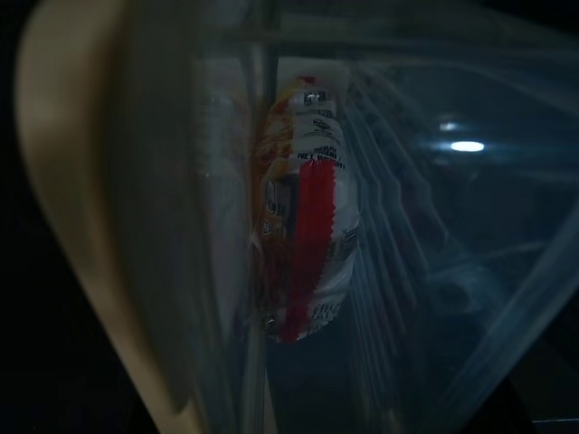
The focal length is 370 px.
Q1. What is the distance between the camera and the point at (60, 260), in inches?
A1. About 4.8 in

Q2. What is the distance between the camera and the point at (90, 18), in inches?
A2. About 4.9 in

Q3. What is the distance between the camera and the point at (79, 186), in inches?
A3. About 4.7 in

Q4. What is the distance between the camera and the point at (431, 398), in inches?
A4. About 4.7 in

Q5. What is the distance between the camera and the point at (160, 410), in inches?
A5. About 3.3 in

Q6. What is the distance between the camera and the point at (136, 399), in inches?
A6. About 3.0 in

